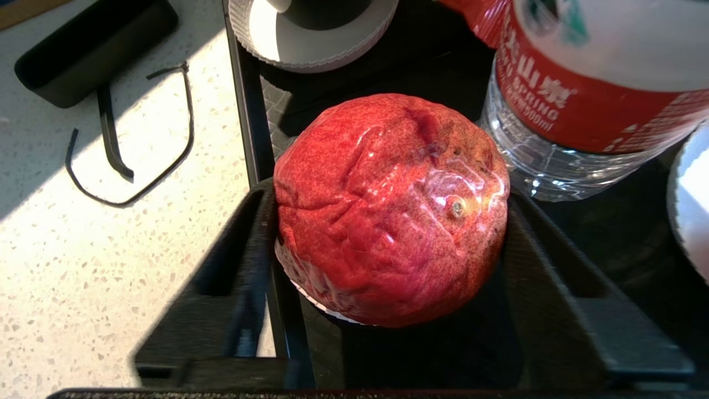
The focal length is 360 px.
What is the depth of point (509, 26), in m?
0.103
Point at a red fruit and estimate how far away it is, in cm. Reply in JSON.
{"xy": [392, 180], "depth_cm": 8.5}
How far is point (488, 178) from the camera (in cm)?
9.6
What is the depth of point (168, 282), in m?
0.200
